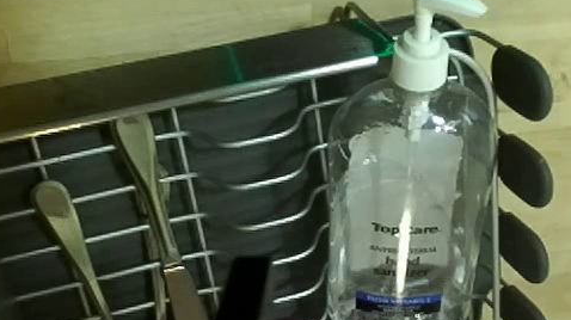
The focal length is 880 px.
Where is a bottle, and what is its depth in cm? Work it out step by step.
Location: (413, 128)
Endpoints: (329, 160), (493, 160)
Apparent span = 493 - 329 = 164 px
Physical span ≈ 9.6 cm
Depth = focal length × physical span / apparent span = 880 × 9.6 / 164 = 51.5 cm
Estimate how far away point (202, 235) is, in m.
0.584
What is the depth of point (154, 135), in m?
0.534
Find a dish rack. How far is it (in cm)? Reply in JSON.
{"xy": [196, 98], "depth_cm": 46.2}
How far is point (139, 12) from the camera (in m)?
0.552
